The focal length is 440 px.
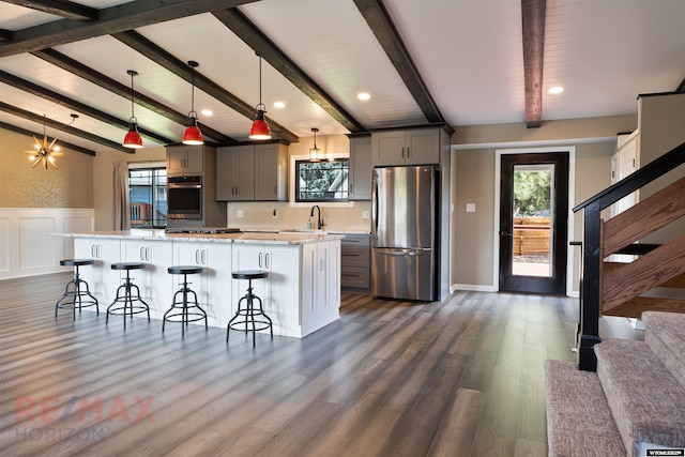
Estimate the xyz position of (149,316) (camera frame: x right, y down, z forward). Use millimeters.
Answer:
(-2103, 955, 4793)

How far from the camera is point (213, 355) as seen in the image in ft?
11.7

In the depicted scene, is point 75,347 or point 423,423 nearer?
point 423,423

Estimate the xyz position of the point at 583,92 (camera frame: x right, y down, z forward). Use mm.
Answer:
(2717, -1530, 4957)

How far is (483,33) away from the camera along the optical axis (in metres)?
3.89

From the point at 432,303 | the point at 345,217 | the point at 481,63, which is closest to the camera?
the point at 481,63

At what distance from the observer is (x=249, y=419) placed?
247 centimetres

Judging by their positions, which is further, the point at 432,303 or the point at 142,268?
the point at 432,303

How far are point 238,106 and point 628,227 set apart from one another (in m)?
4.96

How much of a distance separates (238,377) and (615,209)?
4888mm

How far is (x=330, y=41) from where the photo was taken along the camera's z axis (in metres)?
4.29

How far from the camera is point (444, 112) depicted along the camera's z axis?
583cm

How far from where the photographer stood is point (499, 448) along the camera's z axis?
217 cm

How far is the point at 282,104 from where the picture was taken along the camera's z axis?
6.07 metres

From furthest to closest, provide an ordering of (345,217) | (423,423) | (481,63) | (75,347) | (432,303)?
(345,217), (432,303), (481,63), (75,347), (423,423)

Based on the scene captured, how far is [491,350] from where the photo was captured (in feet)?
12.3

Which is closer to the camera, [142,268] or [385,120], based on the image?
[142,268]

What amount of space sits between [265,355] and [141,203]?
6661 millimetres

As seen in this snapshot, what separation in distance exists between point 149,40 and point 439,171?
376cm

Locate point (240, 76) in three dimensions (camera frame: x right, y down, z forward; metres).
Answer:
(-1.24, -1.84, 5.33)

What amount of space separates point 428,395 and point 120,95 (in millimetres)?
5684

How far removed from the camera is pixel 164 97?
6.26 m

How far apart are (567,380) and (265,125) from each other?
3.28m
